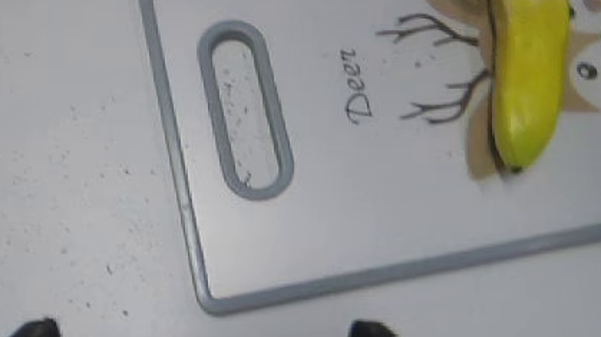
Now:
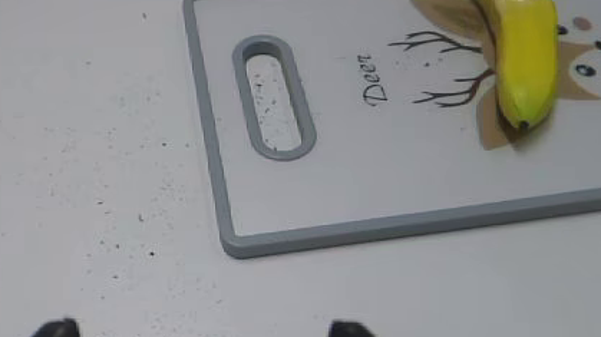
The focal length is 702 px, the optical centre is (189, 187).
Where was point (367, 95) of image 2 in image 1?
[350, 108]
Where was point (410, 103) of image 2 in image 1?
[397, 120]
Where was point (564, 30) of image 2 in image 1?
[572, 12]
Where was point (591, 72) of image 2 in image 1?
[593, 73]
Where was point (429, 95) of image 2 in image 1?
[417, 108]
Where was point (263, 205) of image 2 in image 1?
[238, 256]
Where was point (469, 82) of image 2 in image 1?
[462, 89]
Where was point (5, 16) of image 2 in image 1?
out of view
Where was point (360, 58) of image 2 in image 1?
[344, 54]
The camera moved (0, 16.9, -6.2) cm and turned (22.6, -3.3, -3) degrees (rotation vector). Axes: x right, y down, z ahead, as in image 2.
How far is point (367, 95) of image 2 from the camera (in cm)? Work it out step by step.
Same point in image 1: (350, 108)
Lens distortion: small
With the camera's turn undone = (350, 108) rotated by (-22.6, 3.3, 3) degrees = (397, 402)
Disparity in y = 402 - 95 = 307 px
Pixels from centre = 402 - 187 = 215 px
Depth = (focal length * move down - pixels from centre * move ahead) / disparity = (702 * 16.9 - 215 * (-6.2)) / 307 = (11863.8 - (-1333)) / 307 = 13196.8 / 307 = 43.0 cm
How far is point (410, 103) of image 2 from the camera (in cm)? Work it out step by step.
Same point in image 1: (397, 120)
Lens distortion: small
With the camera's turn undone = (397, 120) rotated by (-22.6, 3.3, 3) degrees = (449, 418)
Disparity in y = 418 - 103 = 315 px
Pixels from centre = 418 - 187 = 231 px
Depth = (focal length * move down - pixels from centre * move ahead) / disparity = (702 * 16.9 - 231 * (-6.2)) / 315 = (11863.8 - (-1432.2)) / 315 = 13296 / 315 = 42.2 cm
